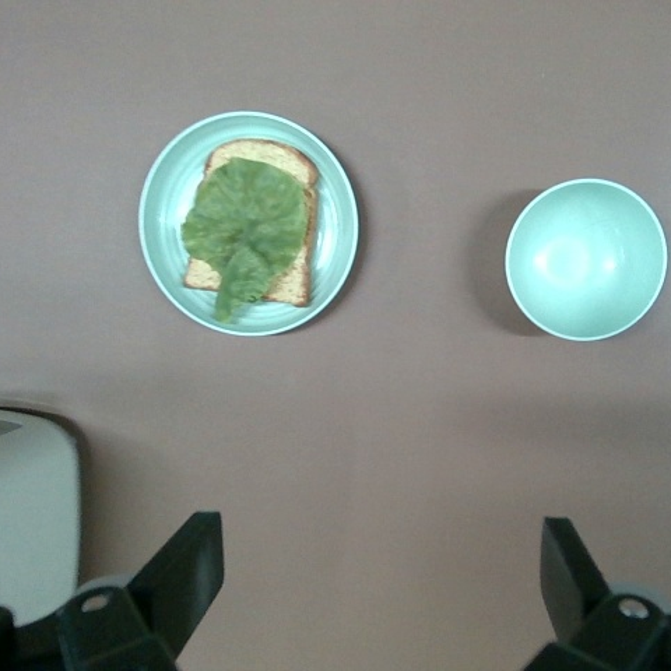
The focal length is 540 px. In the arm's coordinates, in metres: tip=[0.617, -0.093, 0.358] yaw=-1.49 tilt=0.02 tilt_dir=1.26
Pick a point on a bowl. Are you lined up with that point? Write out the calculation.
Bowl: at (587, 245)
Where the gripper would land: (415, 376)
Error right in the image ≈ 0.161 m
Error up in the image ≈ 0.119 m
Image right, in the arm's axes = (cos(yaw), sin(yaw)) = (cos(-1.49), sin(-1.49)) = (0.081, -0.997)
Image up, in the arm's axes = (-sin(yaw), cos(yaw)) = (0.997, 0.081)
Move = error right * image right + error up * image up = 0.161 * (0.081, -0.997) + 0.119 * (0.997, 0.081) = (0.132, -0.151) m
Goal = tip + move = (0.617, -0.093) + (0.132, -0.151) = (0.749, -0.244) m
Length of the move = sqrt(0.132^2 + (-0.151)^2) = 0.201 m
Lined up (within 0.02 m)? 0.201 >= 0.02, so no
